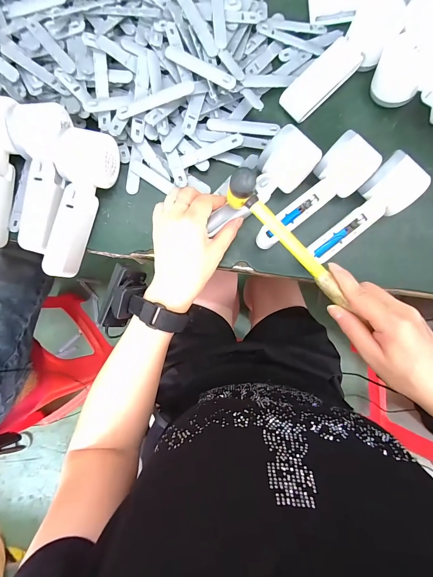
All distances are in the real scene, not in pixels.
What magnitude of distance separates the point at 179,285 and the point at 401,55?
0.391 metres

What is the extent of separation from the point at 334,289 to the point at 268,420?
0.453 feet

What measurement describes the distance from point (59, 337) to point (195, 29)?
1036 millimetres

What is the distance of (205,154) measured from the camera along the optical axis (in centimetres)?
34.7

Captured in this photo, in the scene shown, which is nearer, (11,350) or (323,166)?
(323,166)

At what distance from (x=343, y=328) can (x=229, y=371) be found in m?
0.212

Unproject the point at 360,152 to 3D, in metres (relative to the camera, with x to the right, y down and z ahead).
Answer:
(0.165, -0.156, 0.318)

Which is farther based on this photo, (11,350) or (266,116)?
(11,350)

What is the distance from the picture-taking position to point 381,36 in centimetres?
34.7

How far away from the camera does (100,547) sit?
0.577 feet

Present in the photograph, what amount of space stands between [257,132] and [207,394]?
0.340 meters

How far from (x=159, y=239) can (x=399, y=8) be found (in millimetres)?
410

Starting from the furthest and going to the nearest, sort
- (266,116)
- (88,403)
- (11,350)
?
(11,350) → (266,116) → (88,403)

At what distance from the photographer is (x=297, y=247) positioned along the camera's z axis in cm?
27.9

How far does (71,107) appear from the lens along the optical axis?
1.106ft

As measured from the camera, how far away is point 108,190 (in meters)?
0.348

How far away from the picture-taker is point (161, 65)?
0.337 meters

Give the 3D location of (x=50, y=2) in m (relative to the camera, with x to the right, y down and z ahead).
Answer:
(-0.211, -0.363, 0.354)

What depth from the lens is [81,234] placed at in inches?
12.82

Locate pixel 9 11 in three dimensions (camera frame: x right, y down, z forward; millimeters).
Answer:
(-264, -353, 355)

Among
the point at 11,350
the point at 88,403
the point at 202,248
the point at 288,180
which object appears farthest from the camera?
the point at 11,350

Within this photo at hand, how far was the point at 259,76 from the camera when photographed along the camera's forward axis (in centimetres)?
35.6

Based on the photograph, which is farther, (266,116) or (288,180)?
(266,116)
